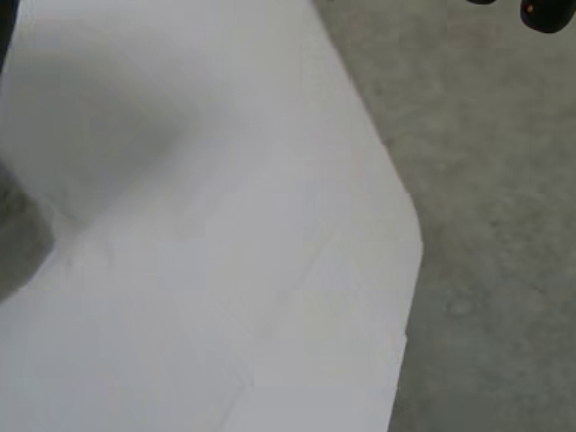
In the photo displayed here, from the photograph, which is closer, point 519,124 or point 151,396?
point 151,396

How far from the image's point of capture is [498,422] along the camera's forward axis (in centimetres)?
71.9

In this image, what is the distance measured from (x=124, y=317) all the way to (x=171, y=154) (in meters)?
0.088

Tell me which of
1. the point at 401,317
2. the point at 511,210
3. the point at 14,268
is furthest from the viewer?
the point at 511,210

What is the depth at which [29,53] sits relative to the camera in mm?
231

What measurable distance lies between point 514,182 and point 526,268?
0.098 metres

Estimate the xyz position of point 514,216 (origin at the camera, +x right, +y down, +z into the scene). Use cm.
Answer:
(22.4, 0.0, 58.7)

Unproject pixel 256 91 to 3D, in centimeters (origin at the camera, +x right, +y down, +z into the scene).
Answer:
(-2.1, -8.2, 38.5)

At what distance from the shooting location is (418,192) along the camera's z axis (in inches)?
23.91

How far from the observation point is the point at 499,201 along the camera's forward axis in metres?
0.585

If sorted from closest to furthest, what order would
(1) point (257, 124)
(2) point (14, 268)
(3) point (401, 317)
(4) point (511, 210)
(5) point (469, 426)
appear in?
1. (2) point (14, 268)
2. (1) point (257, 124)
3. (3) point (401, 317)
4. (4) point (511, 210)
5. (5) point (469, 426)

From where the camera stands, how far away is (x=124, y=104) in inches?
10.64

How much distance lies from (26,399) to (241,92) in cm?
22.8

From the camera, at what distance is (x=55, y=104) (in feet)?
0.770

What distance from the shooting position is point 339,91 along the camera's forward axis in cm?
52.9

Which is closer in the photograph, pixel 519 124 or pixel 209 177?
pixel 209 177

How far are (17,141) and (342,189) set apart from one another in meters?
0.281

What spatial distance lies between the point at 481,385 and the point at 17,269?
616mm

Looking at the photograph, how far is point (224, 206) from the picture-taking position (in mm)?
313

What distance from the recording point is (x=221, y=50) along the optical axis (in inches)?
14.33

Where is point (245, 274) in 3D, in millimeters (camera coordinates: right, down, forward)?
(-22, 29, 310)

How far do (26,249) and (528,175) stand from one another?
480 millimetres

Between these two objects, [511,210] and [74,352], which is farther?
[511,210]
